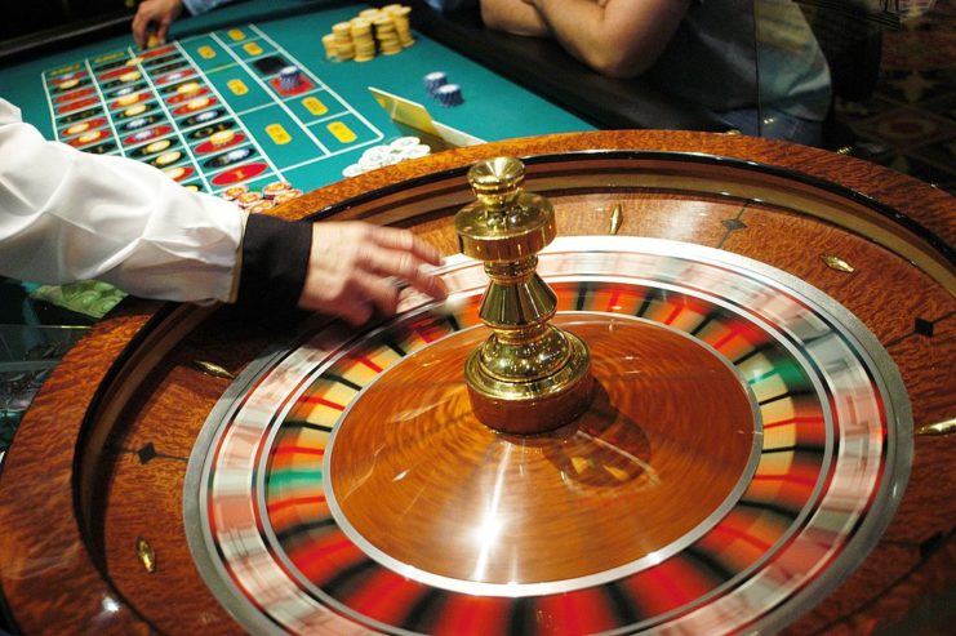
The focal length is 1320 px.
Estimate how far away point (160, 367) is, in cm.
124.7
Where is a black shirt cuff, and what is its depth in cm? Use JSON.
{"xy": [274, 263], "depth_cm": 128.1}
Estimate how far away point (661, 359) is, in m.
1.152
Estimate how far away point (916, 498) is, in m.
0.958
